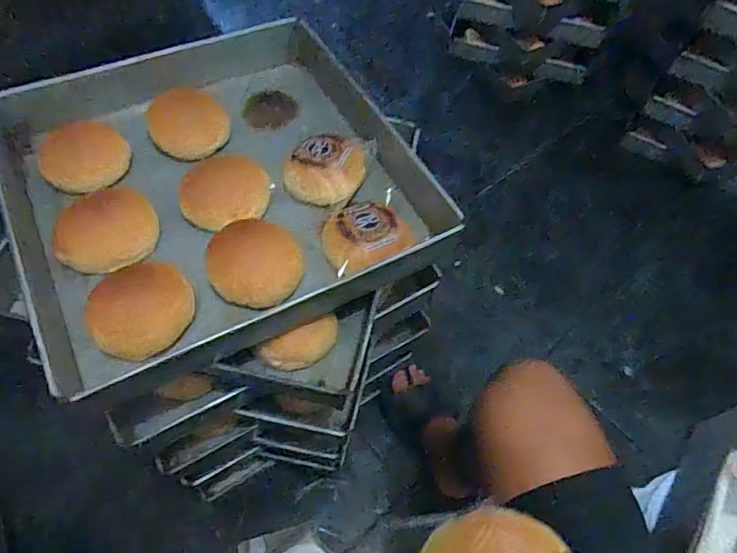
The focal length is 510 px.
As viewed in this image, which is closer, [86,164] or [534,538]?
[534,538]

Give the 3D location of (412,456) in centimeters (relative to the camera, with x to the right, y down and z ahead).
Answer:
(8.1, 32.9, 92.8)

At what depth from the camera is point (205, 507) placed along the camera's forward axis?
33.77 inches

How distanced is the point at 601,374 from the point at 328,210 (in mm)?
805

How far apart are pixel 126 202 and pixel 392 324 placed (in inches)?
15.86

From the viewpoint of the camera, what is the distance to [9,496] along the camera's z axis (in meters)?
0.772

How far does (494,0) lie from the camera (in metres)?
1.395

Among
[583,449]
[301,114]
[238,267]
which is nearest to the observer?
[583,449]

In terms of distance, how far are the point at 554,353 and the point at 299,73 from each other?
0.811 metres

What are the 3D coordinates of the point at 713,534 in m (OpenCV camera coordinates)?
(0.398, 0.298, 0.584)

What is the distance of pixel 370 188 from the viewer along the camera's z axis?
60.9cm

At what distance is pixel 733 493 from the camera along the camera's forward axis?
60.5 cm

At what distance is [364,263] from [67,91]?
1.454 feet

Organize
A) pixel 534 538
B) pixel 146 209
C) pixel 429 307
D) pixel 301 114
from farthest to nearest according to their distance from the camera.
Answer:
pixel 429 307 → pixel 301 114 → pixel 146 209 → pixel 534 538

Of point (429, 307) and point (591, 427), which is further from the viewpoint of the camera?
point (429, 307)

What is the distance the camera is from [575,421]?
0.447 m

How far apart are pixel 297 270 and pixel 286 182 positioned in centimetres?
13.3

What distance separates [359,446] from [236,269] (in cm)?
53.2

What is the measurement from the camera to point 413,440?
0.933 meters

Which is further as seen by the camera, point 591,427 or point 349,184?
point 349,184

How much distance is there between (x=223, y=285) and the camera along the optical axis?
50.4 centimetres

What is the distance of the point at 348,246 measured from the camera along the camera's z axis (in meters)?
0.525

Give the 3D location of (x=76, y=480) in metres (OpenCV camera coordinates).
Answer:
(-0.485, 0.339, 0.842)
